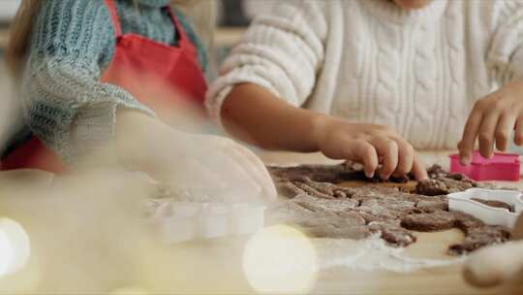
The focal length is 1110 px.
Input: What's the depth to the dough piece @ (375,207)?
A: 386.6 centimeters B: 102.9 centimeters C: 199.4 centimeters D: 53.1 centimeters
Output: B
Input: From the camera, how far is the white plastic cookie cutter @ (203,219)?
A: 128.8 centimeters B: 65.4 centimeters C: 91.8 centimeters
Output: C
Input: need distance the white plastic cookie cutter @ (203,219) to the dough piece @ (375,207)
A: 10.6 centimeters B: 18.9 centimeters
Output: B
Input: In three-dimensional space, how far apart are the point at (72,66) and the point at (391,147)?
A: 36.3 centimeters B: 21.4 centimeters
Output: A
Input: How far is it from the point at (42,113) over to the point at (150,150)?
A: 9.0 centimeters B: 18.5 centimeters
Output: B
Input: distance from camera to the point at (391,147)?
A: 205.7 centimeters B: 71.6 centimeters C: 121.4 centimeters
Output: C
